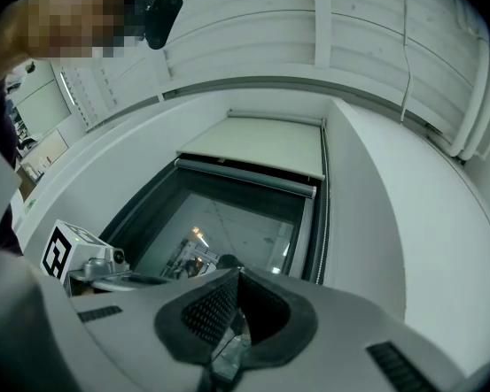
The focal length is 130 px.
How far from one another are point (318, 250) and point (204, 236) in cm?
34.4

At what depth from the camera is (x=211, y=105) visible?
0.84m

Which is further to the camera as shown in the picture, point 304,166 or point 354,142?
point 304,166

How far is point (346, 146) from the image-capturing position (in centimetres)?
34.9

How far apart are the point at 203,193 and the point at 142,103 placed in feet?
6.05

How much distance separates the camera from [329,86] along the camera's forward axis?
31.64 inches

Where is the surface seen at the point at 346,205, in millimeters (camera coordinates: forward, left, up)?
(284, -245, -23)

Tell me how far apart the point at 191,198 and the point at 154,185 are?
0.23m

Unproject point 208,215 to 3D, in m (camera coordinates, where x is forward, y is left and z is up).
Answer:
(0.481, 0.134, -0.072)

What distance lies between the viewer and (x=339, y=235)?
10.85 inches

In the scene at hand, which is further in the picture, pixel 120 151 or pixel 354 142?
pixel 120 151

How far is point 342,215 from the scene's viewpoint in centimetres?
28.8

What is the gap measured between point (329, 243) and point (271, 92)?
1.03m

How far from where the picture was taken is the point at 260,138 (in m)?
0.71

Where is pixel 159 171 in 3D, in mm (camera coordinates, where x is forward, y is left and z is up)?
(595, 430, 122)

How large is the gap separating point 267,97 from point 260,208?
88.9cm

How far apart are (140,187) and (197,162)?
11.68 inches

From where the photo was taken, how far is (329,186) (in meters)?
0.45

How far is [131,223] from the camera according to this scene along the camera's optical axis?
458mm

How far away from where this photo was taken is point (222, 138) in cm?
73.3

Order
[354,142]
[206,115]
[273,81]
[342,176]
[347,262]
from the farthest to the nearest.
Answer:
[273,81] → [206,115] → [342,176] → [354,142] → [347,262]

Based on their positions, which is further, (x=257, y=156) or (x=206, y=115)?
(x=206, y=115)

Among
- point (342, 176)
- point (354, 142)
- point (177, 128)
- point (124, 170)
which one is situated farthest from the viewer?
point (177, 128)
